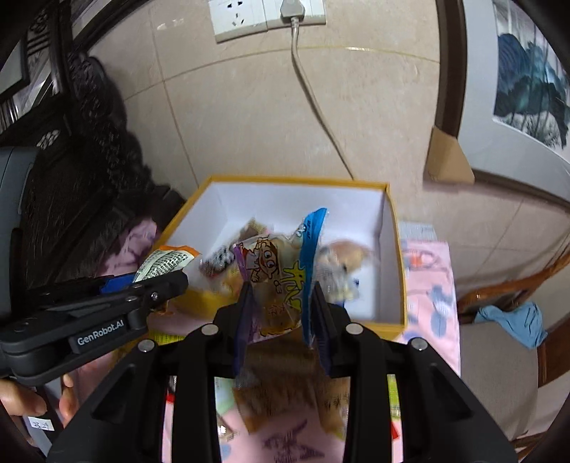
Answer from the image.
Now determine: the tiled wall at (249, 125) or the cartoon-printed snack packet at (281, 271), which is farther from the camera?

The tiled wall sits farther back.

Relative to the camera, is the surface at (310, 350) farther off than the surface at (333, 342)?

Yes.

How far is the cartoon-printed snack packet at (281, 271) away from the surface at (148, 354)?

Around 7.8 centimeters, point to point.

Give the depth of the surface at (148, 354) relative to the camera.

I'd say 6.1 centimeters.

